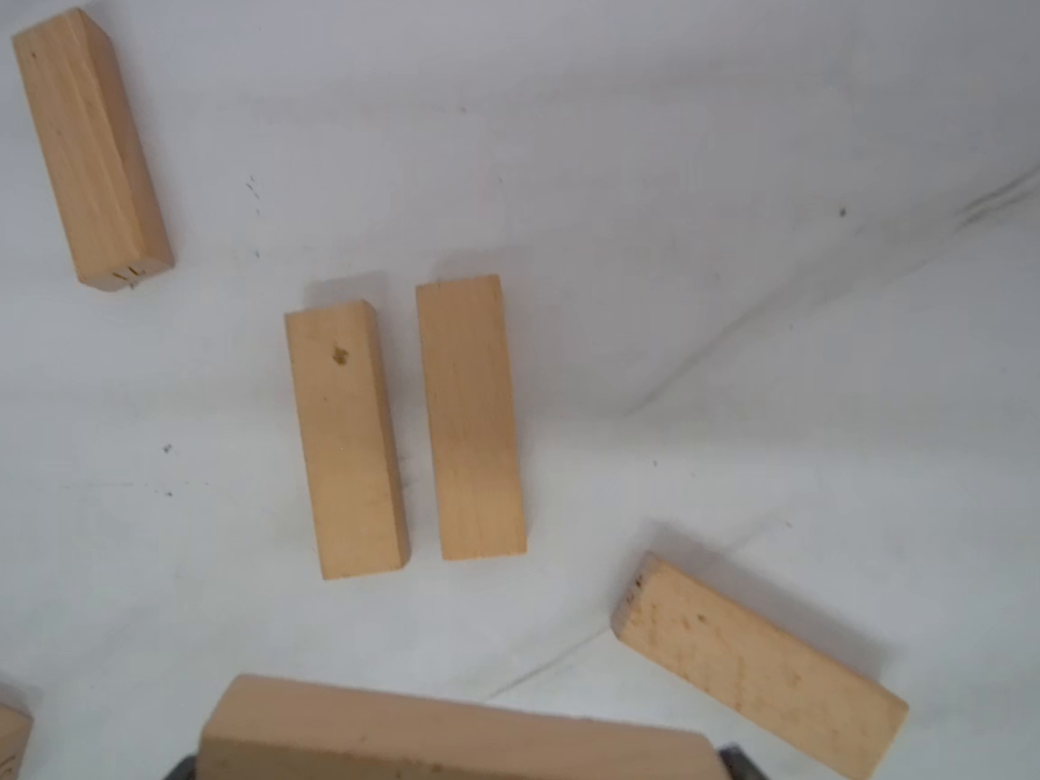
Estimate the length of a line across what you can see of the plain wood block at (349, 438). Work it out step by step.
Physical span ~ 2.7 cm
Endpoints: (303, 445), (393, 432)
Span in pixels = sqrt((393 - 303)**2 + (445 - 432)**2) = 91 px
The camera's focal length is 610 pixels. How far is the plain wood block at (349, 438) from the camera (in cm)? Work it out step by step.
Distance from the camera = focal length * physical span / span in pixels = 610 * 2.7 / 91 = 18.1 cm
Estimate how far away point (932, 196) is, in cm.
17.2
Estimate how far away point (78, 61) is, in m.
0.184
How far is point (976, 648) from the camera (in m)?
0.173
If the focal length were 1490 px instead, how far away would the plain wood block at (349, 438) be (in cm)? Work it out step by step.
Distance from the camera = focal length * physical span / span in pixels = 1490 * 2.7 / 91 = 44.2 cm
